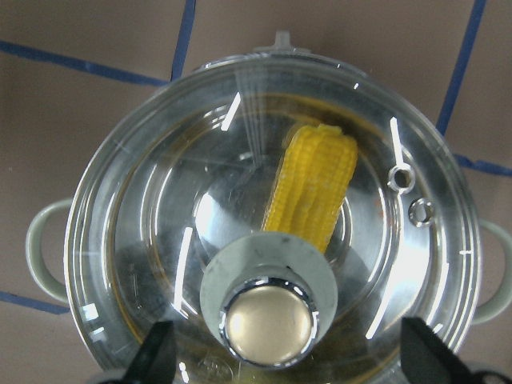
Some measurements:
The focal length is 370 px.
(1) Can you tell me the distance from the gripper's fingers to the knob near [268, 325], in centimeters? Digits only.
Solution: 0.7
